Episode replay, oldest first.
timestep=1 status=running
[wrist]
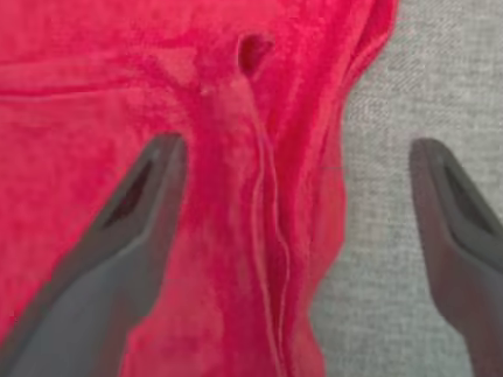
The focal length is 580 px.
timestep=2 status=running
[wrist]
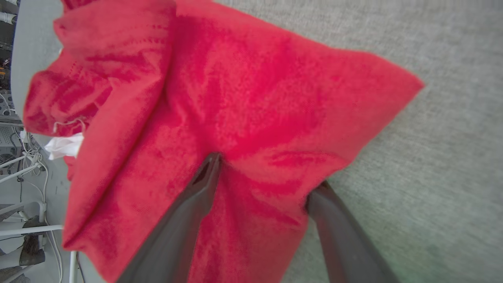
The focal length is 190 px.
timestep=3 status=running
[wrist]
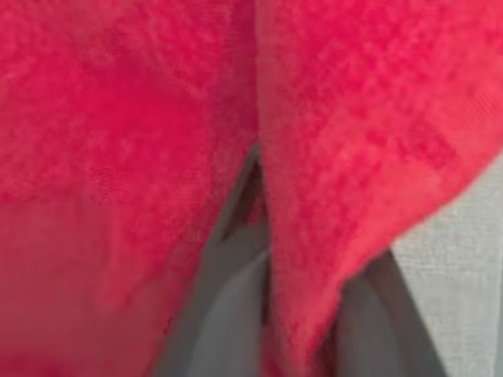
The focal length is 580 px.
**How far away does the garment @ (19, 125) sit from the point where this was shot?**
Approx. 5.9 inches.

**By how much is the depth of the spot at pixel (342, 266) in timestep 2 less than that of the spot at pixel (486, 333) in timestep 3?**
7.5 inches.

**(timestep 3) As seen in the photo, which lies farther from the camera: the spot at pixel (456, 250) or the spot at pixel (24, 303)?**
The spot at pixel (456, 250).

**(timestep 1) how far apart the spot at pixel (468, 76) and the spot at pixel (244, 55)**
Approx. 2.0 inches.

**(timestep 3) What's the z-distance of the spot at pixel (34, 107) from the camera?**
Approx. 5.8 inches.

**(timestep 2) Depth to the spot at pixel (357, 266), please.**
Approx. 2.2 inches.

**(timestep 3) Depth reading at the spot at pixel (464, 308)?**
Approx. 9.7 inches.

